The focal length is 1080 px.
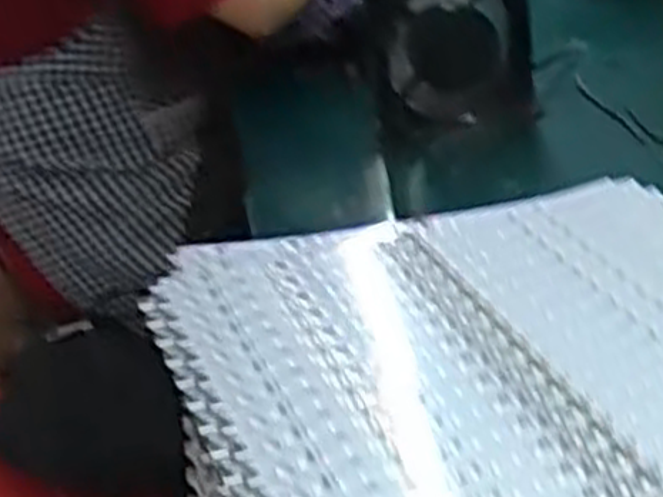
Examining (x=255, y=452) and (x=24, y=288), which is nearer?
(x=255, y=452)

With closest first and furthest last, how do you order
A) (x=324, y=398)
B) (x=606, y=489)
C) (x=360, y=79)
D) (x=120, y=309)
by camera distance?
(x=606, y=489) < (x=324, y=398) < (x=360, y=79) < (x=120, y=309)

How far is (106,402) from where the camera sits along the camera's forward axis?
90.9cm

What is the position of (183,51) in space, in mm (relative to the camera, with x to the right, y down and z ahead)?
(-133, -180, 1007)

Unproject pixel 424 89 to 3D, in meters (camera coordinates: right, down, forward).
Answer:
(0.074, -0.128, 0.862)

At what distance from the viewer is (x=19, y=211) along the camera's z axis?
1.05m

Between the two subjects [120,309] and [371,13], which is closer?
[371,13]

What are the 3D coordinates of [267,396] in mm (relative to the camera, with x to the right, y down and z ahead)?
(-28, 66, 492)

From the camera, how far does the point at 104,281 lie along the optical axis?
3.566ft

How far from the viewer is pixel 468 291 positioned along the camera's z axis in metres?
0.56

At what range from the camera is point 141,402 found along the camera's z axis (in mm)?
891

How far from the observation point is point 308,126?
0.92 metres

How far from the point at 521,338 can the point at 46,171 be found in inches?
25.37

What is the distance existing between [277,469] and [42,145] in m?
0.67

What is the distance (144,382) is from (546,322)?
0.44m

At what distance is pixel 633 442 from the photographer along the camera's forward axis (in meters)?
0.45

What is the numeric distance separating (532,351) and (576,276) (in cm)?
6.8

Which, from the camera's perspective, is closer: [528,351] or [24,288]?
[528,351]

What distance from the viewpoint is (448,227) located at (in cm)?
63.6

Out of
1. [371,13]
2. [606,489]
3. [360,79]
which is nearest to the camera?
[606,489]

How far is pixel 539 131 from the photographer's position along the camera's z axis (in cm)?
87.0

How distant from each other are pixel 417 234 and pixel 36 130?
0.53 meters

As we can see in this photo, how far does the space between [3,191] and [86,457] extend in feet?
0.92
